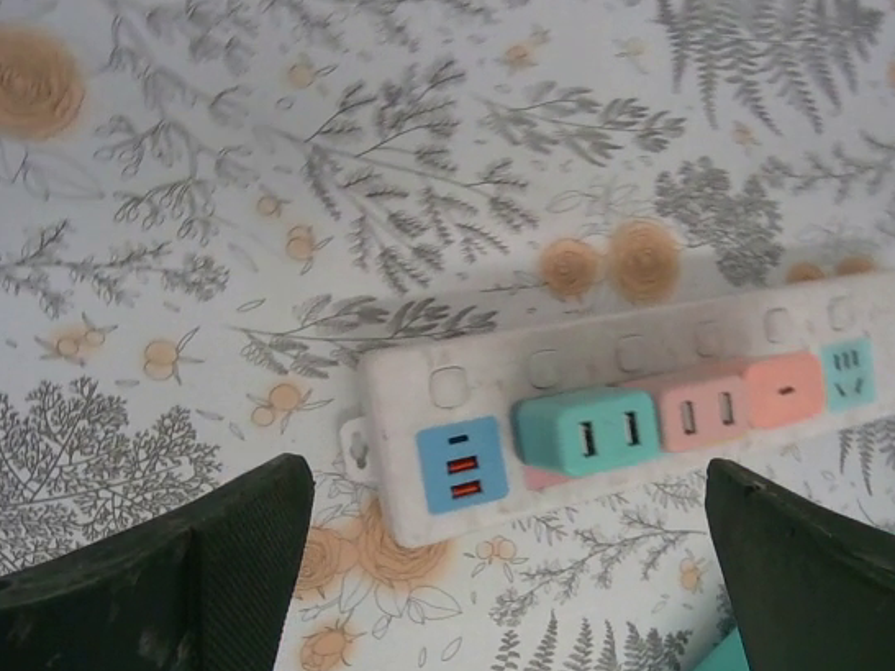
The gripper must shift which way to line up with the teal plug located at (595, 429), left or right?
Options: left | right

right

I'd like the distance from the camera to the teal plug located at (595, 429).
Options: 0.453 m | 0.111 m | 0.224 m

0.224 m

